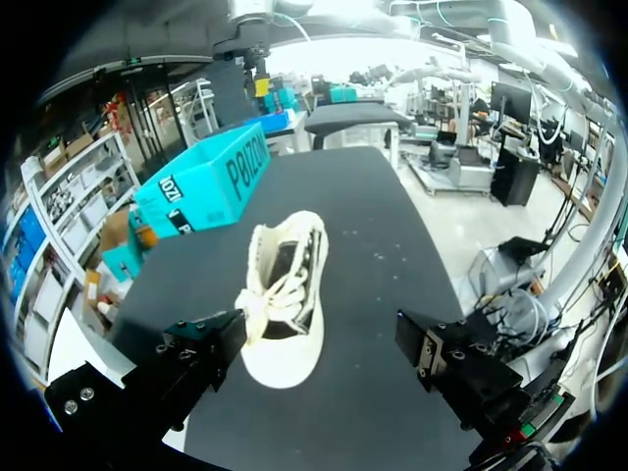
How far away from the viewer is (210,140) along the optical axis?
0.66m

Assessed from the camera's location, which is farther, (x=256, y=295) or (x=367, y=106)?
(x=367, y=106)

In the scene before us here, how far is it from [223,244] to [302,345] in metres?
0.29

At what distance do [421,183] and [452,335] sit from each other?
2.12m

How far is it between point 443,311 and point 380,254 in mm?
135

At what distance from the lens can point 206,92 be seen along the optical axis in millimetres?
2490

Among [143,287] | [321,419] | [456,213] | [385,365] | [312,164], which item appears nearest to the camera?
[321,419]

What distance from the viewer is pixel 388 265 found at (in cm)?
30.5

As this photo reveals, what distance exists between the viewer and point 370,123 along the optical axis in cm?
112.6

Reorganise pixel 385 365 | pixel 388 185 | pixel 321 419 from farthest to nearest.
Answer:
pixel 388 185, pixel 385 365, pixel 321 419

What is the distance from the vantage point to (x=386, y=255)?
320 mm

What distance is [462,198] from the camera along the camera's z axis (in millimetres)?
1627

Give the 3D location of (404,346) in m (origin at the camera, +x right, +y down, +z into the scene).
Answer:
(0.045, 0.056, 0.093)

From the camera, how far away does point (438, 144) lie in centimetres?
186.9

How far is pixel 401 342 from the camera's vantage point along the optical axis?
0.318ft

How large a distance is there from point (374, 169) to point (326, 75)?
12.268ft

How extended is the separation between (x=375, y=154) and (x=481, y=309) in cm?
88.7

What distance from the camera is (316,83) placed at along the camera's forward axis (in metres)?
2.98

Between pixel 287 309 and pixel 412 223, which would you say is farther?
pixel 412 223

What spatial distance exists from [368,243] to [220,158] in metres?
0.35

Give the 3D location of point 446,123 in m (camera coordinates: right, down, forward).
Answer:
(2.014, -1.876, 2.444)

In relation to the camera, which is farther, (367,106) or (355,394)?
(367,106)

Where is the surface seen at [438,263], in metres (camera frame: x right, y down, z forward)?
(0.188, 0.035, 0.292)
